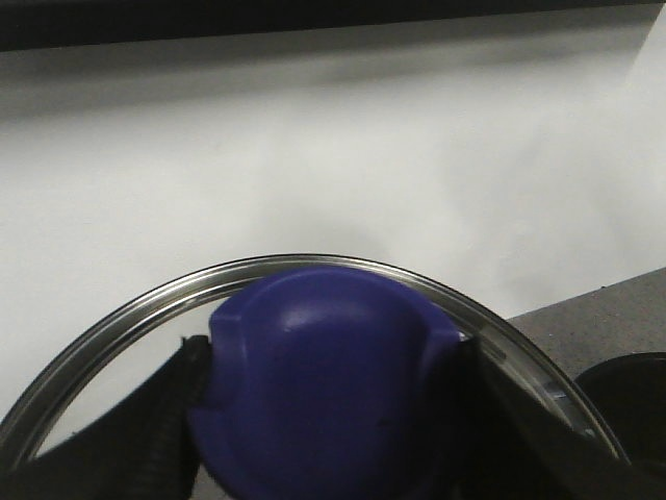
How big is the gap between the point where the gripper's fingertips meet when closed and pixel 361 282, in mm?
23

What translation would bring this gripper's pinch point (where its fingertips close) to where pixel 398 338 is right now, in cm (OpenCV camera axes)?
(1.5, -0.8, 0.0)

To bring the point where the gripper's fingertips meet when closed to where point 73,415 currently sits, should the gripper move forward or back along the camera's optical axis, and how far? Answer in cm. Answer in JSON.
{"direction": "forward", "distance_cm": 8.8}

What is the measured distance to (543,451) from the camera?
0.240 feet

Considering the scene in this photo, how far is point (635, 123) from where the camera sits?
467mm

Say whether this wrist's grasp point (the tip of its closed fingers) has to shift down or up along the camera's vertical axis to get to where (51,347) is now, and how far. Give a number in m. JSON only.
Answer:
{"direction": "down", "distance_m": 0.041}

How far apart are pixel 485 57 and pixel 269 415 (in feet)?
1.106

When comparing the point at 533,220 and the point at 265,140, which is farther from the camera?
the point at 533,220

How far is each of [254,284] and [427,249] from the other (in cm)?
31.6

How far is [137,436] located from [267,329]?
4.6cm

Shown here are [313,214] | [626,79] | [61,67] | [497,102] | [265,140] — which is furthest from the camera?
[626,79]

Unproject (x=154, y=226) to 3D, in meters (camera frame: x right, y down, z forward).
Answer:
(-0.111, -0.002, 0.320)

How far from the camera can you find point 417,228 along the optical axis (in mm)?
412

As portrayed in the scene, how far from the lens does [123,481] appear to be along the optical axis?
6.8cm

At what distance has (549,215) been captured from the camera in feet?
1.545

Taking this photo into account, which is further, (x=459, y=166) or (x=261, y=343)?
(x=459, y=166)

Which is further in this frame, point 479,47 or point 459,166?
point 459,166

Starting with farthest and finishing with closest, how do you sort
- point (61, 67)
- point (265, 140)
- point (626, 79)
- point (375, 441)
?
point (626, 79), point (265, 140), point (61, 67), point (375, 441)

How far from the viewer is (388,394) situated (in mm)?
109

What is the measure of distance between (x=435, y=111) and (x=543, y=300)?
25.8 cm

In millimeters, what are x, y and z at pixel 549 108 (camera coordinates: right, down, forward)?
(175, -98, 419)

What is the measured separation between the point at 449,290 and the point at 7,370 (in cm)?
28.3

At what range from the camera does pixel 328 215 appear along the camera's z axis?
371mm

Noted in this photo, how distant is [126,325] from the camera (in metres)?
0.176

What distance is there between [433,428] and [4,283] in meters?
0.286

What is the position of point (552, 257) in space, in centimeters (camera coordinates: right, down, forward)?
(21.1, 2.7, 49.9)

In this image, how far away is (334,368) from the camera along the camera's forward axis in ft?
0.375
